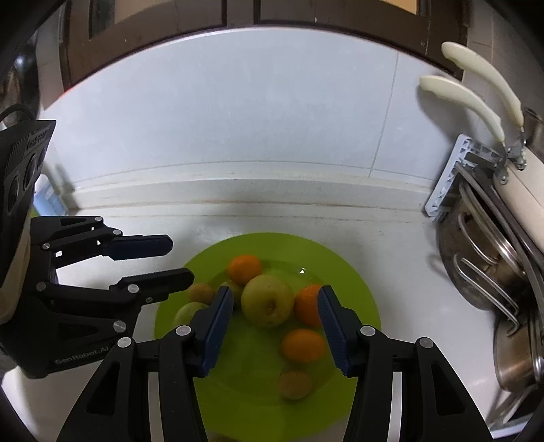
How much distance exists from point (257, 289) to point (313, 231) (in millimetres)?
138

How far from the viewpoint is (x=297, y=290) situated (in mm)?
216

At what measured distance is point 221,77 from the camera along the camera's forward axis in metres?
0.188

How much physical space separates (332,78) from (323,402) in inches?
12.93

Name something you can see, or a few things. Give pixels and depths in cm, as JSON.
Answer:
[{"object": "small brown fruit", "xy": [294, 384], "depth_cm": 13.4}, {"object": "white counter", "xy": [391, 245], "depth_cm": 26.5}, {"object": "rack", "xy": [445, 180], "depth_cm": 23.3}, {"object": "big yellow-green pear", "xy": [268, 301], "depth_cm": 16.1}, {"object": "orange", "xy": [244, 264], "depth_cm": 20.4}, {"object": "tiled wall", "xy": [238, 118], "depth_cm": 23.1}]

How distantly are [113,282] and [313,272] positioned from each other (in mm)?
258

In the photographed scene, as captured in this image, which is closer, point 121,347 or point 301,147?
point 121,347

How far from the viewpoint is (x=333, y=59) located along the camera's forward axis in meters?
0.169

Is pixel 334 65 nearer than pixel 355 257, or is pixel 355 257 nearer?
pixel 334 65

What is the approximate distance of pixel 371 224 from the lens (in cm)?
29.1

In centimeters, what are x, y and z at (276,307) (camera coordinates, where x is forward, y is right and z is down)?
(16.0, 0.1, 5.9)

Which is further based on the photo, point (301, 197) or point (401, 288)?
point (301, 197)

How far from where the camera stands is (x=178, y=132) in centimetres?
24.0

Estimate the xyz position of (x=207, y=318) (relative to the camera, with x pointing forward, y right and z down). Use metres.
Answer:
(0.086, -0.031, 0.039)

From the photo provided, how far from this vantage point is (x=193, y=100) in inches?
8.16

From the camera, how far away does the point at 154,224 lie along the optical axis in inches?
11.16

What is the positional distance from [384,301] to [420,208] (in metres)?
0.207

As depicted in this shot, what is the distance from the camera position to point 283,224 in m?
0.286
